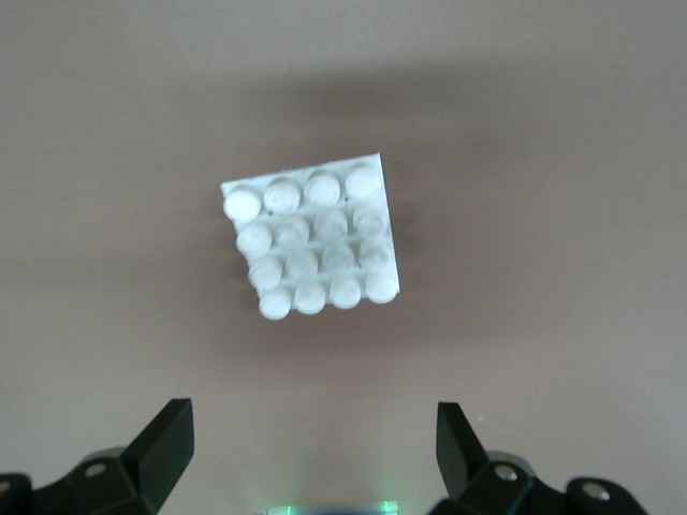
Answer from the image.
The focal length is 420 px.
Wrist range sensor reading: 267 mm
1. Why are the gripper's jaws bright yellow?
The gripper's jaws are not yellow; they are black.
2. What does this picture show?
A white, four-sided object covered in rows of rounded bumps sits on a plain pale surface, with two black gripper jaws at the bottom of the view.
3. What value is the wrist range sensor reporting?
The wrist range sensor is reporting 267 mm.
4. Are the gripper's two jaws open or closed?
The gripper's jaws are open, with a wide gap between them.
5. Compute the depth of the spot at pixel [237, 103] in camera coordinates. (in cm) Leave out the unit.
30.2
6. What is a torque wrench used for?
A torque wrench is used to tighten a bolt or nut to a specific torque.
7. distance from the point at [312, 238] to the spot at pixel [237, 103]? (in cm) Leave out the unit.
12.0
